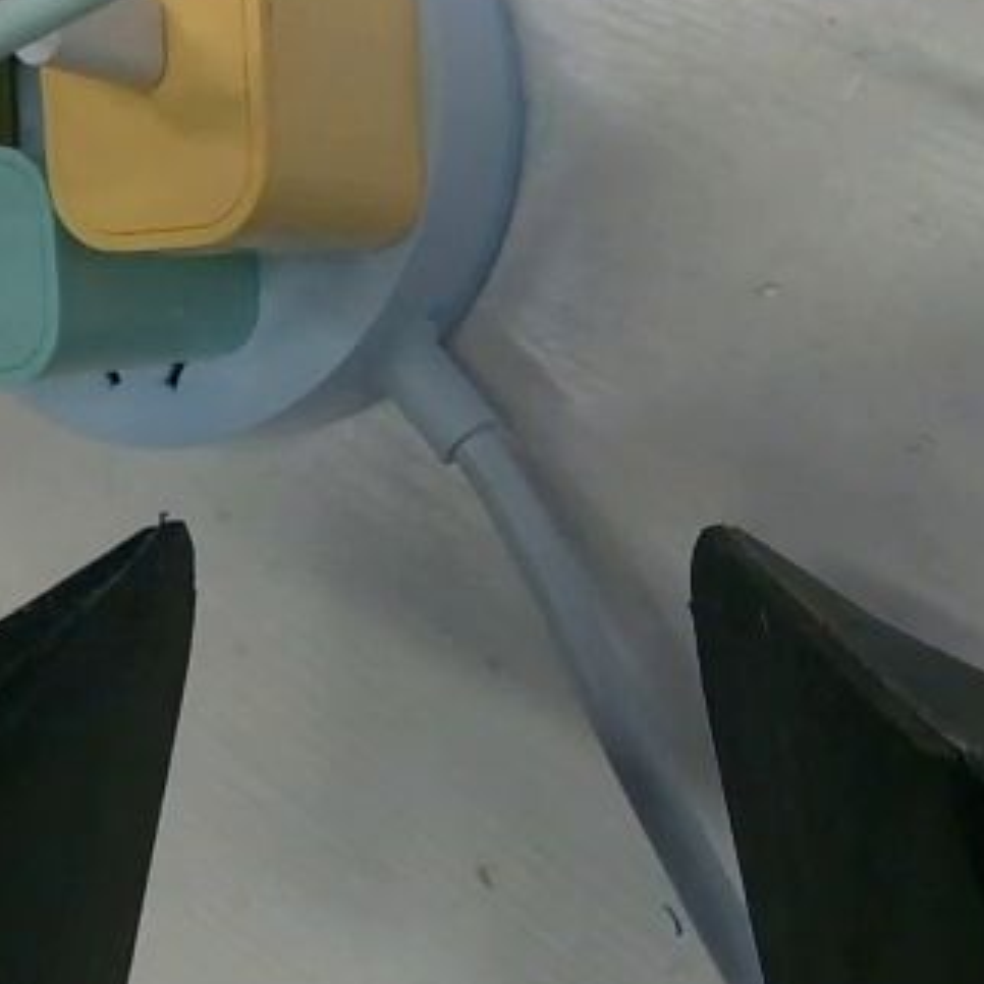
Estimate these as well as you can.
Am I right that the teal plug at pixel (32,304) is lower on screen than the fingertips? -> no
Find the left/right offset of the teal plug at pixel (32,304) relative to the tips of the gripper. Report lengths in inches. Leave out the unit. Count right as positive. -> -1.8
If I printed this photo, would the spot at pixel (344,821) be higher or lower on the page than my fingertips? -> lower
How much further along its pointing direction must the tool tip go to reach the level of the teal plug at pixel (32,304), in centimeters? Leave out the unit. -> 1.3
